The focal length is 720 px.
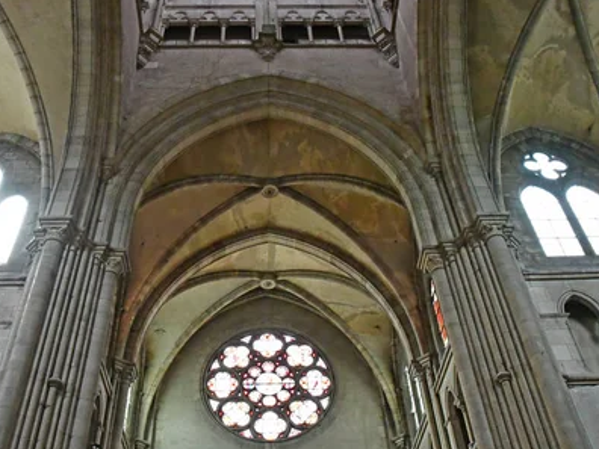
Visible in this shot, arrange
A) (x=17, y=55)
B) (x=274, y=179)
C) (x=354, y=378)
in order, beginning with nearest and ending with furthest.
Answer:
(x=17, y=55), (x=274, y=179), (x=354, y=378)

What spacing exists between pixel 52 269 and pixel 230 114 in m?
5.26

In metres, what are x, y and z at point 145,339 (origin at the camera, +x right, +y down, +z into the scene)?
(-4.05, 3.03, 19.00)

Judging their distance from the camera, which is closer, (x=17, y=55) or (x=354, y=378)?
(x=17, y=55)

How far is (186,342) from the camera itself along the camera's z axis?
1957cm

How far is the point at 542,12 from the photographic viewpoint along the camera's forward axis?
44.7ft

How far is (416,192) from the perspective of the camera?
13145 millimetres

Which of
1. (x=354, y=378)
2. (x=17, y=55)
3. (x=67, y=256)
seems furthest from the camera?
(x=354, y=378)

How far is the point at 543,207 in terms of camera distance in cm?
1357

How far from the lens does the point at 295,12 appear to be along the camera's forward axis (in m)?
17.9

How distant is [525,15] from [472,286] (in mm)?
5699

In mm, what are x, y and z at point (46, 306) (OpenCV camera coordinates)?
(-3624, 1167, 10243)

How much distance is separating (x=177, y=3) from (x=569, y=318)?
12.6 m

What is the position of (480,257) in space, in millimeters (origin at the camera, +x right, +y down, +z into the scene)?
(2862, 524, 11516)

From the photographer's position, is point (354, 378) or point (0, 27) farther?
point (354, 378)

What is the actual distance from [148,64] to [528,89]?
7.92 metres

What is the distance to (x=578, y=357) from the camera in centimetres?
1079

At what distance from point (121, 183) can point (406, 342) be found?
730 centimetres

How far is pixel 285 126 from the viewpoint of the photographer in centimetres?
1536

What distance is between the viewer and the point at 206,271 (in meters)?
18.4

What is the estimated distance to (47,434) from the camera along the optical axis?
910 centimetres

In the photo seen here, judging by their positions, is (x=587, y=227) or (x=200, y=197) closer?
(x=587, y=227)

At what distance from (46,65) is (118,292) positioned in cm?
495
